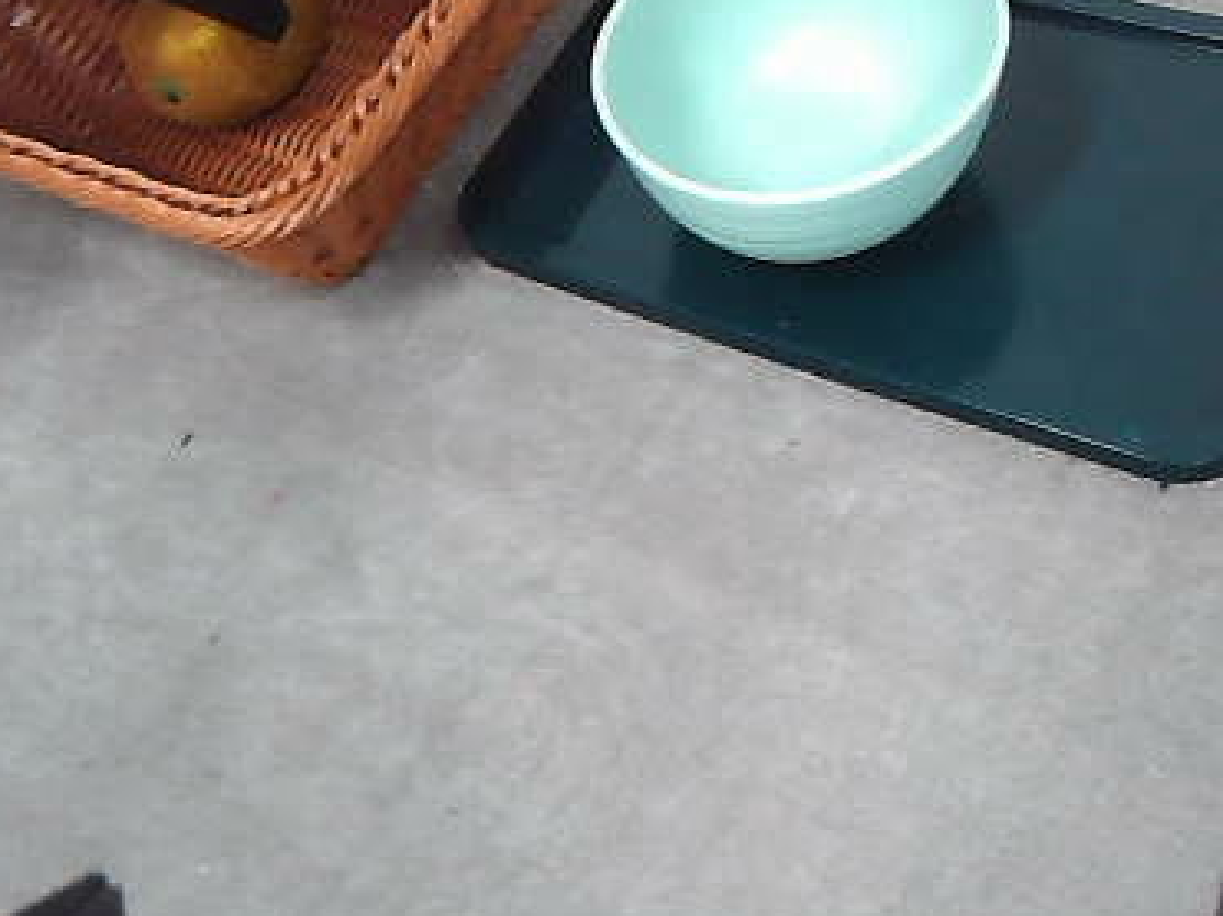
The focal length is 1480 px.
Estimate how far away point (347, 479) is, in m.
0.458
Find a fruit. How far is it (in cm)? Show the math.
Location: (215, 67)
Edge pixels: (134, 84), (325, 10)
Apparent size = sqrt((325 - 134)^2 + (84 - 10)^2) = 205 px
True size ≈ 6.9 cm
Distance from the camera = focal length * true size / apparent size = 1480 * 6.9 / 205 = 49.8 cm
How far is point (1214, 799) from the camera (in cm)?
36.0
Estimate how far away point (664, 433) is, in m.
0.444
